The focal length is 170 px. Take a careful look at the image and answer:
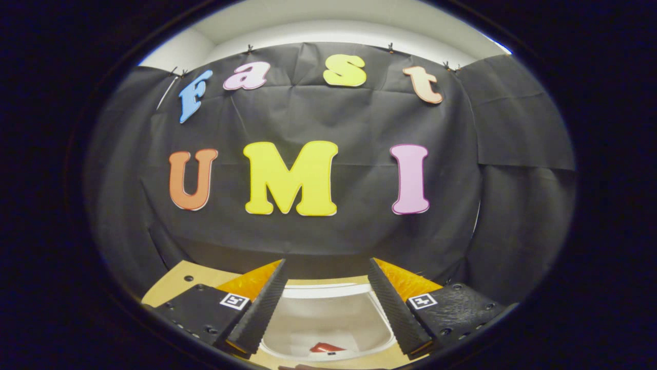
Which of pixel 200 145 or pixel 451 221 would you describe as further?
pixel 451 221

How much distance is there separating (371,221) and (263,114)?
62.6 cm

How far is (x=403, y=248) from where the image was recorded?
0.641m

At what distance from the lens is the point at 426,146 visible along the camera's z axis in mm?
564

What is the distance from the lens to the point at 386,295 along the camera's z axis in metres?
0.087

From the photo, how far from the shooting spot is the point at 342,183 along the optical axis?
0.584m

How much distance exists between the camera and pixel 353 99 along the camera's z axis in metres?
0.551

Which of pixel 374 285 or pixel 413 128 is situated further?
pixel 413 128

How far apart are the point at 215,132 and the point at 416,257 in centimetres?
109.7

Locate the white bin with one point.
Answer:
[328,320]

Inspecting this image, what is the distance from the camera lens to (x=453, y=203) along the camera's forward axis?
608mm

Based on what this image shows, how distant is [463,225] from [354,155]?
0.683m

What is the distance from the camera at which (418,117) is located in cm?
55.5

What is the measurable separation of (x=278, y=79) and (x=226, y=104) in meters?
0.252

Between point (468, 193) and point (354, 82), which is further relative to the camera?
point (468, 193)

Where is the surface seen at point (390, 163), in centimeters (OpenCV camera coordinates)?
(22.6, -12.0, 57.8)

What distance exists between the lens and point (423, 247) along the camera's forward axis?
64.3cm

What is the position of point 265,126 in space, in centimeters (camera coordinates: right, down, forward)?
(-24.2, -27.9, 53.5)
